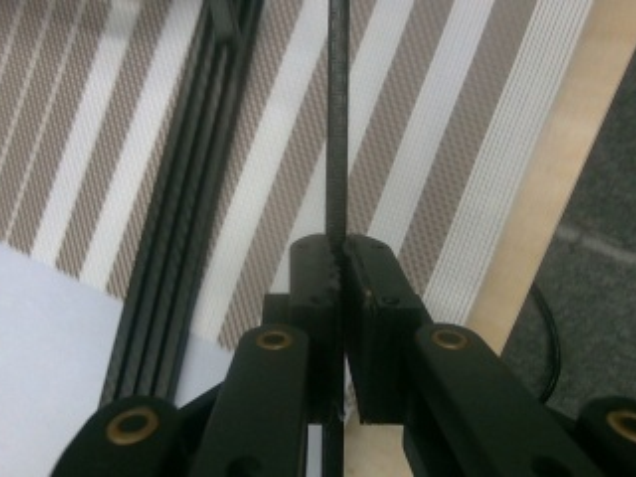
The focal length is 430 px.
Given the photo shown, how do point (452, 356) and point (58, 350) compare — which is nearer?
point (452, 356)

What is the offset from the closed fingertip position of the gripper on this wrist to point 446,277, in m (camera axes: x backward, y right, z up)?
(-0.022, 0.036, -0.005)

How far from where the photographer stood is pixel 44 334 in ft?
0.507

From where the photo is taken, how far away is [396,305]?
7.4 centimetres

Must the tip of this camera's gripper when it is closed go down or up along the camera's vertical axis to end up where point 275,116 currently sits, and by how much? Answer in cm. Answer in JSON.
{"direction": "up", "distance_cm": 4.7}

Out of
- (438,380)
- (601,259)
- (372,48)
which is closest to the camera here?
(438,380)

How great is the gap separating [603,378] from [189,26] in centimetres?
82.7

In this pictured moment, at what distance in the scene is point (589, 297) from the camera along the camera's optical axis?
726mm

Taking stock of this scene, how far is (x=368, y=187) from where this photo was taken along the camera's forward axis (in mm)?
138

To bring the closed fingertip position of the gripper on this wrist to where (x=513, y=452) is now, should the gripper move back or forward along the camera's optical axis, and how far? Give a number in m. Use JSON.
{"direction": "back", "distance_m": 0.064}

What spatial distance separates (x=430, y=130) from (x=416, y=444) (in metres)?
0.095

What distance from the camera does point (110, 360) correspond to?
0.147 m

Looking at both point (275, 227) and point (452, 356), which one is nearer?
point (452, 356)

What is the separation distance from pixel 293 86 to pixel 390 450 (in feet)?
0.413

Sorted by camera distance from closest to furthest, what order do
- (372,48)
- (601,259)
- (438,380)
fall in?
(438,380)
(372,48)
(601,259)

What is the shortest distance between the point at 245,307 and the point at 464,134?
3.48 inches

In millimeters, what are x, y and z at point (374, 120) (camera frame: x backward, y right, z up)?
(-138, 18, 37)

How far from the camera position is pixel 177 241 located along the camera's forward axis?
0.468 feet

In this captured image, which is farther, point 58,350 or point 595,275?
point 595,275

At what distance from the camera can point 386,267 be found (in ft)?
0.283

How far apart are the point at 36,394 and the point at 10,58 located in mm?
127

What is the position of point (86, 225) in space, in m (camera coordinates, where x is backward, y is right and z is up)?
(-0.152, -0.084, 0.005)

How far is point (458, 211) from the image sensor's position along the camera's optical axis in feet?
0.440

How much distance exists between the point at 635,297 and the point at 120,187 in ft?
2.678

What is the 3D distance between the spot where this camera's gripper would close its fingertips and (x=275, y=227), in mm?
35

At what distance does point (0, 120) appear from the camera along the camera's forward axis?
0.158 meters

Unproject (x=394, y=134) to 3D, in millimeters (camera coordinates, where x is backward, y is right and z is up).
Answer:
(-137, 24, 33)
